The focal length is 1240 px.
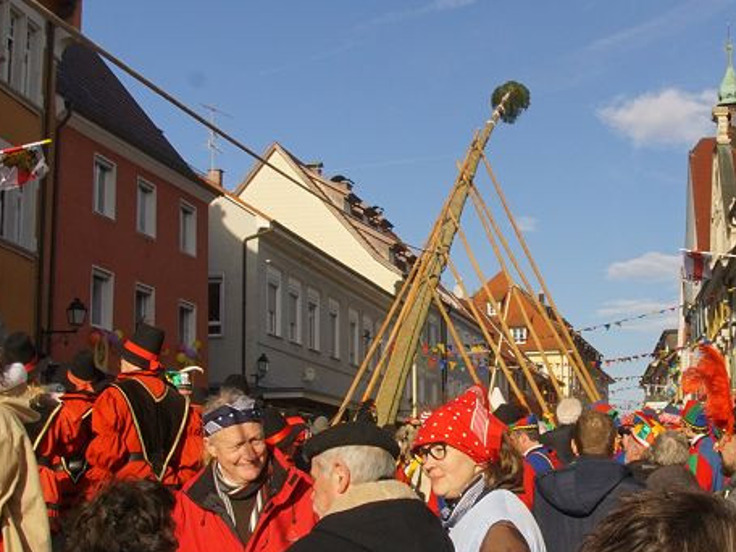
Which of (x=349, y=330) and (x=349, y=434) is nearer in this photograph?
(x=349, y=434)

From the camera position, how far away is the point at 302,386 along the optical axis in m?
37.8

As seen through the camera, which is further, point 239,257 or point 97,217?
point 239,257

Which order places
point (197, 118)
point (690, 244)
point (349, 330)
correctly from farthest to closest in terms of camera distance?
1. point (690, 244)
2. point (349, 330)
3. point (197, 118)

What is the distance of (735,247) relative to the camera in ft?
167

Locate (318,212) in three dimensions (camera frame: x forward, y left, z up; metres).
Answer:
(47.39, 1.77, 2.39)

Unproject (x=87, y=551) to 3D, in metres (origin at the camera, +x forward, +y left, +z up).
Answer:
(3.43, 0.73, -0.73)

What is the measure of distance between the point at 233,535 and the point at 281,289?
105 feet

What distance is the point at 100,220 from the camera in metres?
26.1

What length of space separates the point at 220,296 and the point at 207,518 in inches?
1189

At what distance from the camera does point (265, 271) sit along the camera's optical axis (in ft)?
115

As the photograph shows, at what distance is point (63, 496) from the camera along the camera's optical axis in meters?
6.03

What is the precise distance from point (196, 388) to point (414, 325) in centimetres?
823

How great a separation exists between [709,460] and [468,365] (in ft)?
23.9

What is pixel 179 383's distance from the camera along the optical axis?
7414 millimetres

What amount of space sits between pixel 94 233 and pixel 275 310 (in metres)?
10.7

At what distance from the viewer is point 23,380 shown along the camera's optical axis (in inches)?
228

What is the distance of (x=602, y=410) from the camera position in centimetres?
708

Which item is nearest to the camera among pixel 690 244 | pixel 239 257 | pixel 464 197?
pixel 464 197

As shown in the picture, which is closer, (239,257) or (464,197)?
(464,197)

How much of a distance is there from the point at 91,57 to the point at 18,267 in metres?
9.08

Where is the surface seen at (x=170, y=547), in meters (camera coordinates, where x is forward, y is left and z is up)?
(3.54, 0.53, -0.75)

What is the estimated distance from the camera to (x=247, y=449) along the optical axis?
4743 mm
